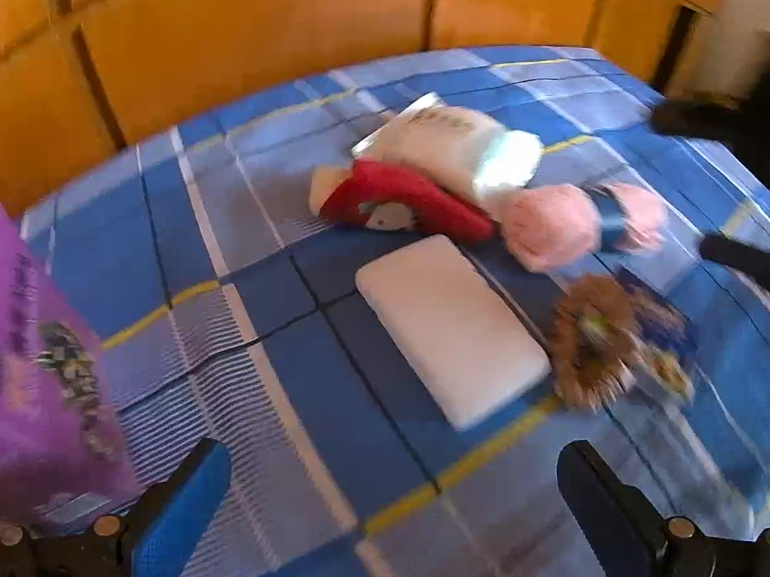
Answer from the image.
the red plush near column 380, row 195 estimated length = 10 cm.
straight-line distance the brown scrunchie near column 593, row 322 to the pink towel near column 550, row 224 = 6 cm.
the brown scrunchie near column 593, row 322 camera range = 17 cm.
